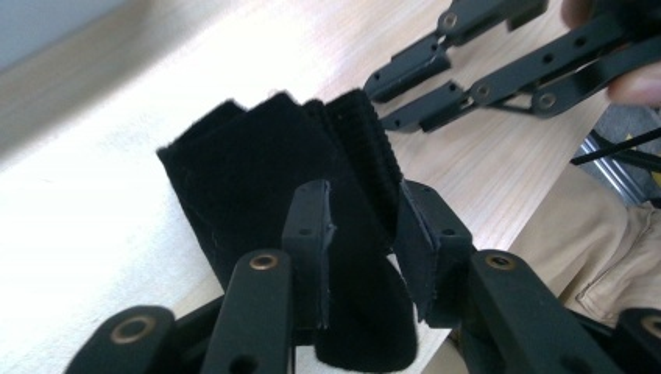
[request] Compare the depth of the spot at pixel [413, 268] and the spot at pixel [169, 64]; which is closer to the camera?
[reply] the spot at pixel [413, 268]
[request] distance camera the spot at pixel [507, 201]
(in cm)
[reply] 20.0 cm
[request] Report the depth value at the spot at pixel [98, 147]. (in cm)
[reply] 13.9 cm
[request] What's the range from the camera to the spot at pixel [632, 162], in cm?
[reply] 119.1 cm
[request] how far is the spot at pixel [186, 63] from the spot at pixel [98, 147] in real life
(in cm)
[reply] 5.3 cm
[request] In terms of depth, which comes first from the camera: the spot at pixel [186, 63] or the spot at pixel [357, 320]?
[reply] the spot at pixel [357, 320]
